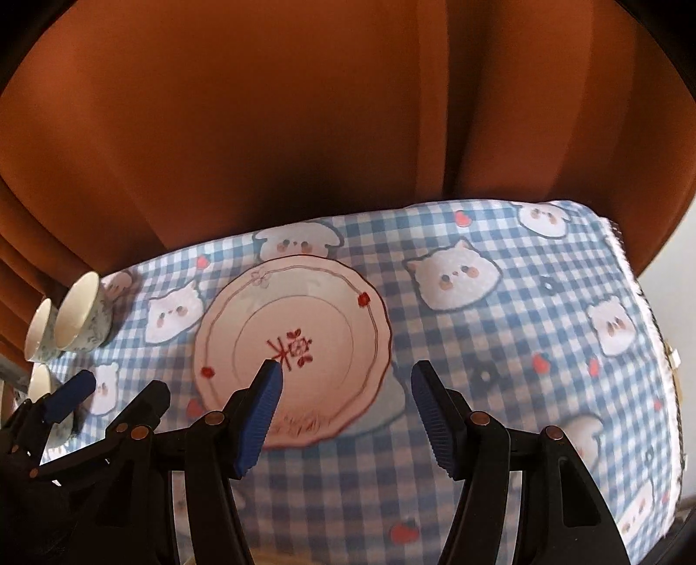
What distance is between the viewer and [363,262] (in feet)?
0.959

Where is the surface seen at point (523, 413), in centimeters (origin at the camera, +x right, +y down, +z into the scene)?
(15.9, 10.3, 18.4)

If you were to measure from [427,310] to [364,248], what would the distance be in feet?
0.339

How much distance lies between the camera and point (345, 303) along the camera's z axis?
24.3 centimetres

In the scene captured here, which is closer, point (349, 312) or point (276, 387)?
point (276, 387)

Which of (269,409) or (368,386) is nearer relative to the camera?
(269,409)

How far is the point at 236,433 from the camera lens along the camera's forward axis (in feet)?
0.225

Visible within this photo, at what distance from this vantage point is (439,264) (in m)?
0.281

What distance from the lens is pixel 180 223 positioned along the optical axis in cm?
30.7

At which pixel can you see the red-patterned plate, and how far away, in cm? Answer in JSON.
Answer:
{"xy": [291, 347], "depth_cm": 24.0}

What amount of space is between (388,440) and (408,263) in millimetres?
182

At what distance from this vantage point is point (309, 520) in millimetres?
160

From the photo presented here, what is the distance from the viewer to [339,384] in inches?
8.34

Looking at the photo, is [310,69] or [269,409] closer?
[269,409]

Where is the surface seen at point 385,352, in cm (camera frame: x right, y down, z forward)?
(3.0, 4.1, 19.9)

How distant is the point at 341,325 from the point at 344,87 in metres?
0.221

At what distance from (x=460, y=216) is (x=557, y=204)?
18.9cm

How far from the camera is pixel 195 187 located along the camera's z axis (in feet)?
0.865
